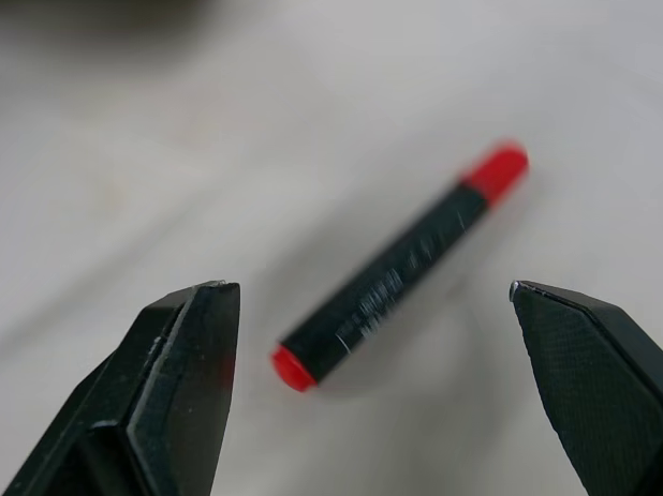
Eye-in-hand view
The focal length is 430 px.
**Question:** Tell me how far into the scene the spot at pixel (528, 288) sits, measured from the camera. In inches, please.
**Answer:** 3.8 in or so.

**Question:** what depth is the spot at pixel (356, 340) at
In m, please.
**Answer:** The camera is 0.122 m from the spot at pixel (356, 340).

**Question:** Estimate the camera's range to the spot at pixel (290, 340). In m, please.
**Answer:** Close to 0.119 m.

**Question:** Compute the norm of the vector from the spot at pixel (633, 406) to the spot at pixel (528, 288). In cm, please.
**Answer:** They're about 3.6 cm apart.

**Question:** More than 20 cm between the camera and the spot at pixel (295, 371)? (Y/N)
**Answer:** N

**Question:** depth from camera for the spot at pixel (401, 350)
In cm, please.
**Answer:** Close to 13.2 cm.

